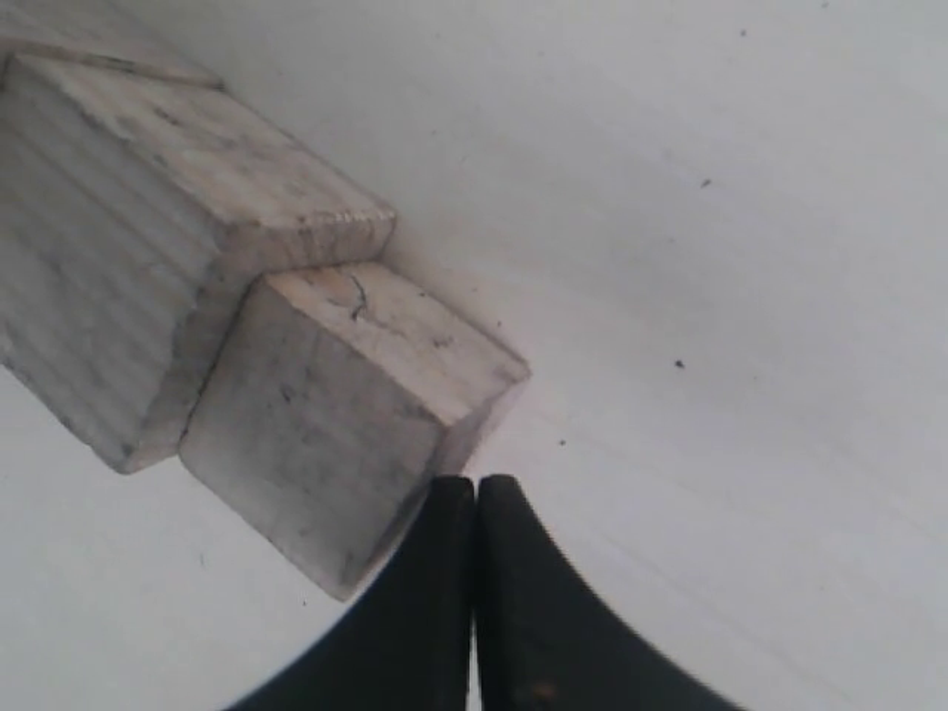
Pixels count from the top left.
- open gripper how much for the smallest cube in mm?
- Roughly 39 mm
